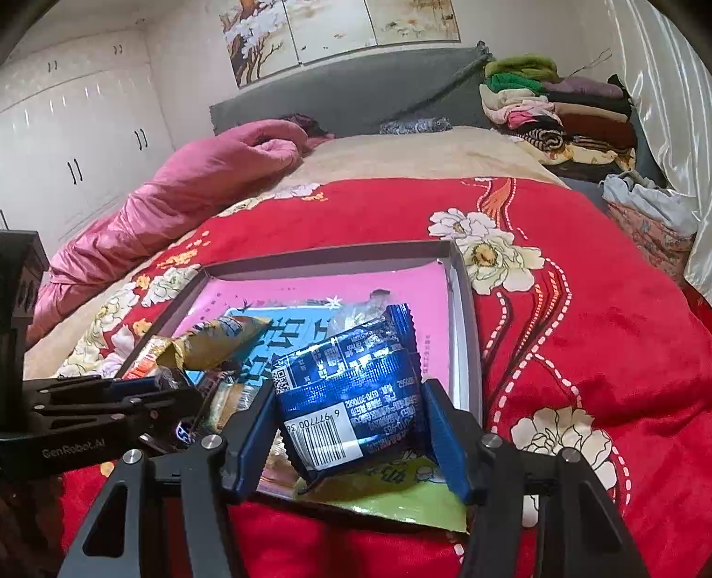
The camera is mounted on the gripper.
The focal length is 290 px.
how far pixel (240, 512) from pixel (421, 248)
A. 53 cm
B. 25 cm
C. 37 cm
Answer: B
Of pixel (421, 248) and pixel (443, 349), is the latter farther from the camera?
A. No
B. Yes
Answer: A
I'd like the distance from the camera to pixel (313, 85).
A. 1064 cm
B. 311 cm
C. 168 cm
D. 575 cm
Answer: C
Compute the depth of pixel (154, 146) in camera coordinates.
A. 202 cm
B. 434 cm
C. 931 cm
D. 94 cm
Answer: A
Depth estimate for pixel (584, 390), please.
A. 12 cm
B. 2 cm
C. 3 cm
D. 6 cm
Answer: A
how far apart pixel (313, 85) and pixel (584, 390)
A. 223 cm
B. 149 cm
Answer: A
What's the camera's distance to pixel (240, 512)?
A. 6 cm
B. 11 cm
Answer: B
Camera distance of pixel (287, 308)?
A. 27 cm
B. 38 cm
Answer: A
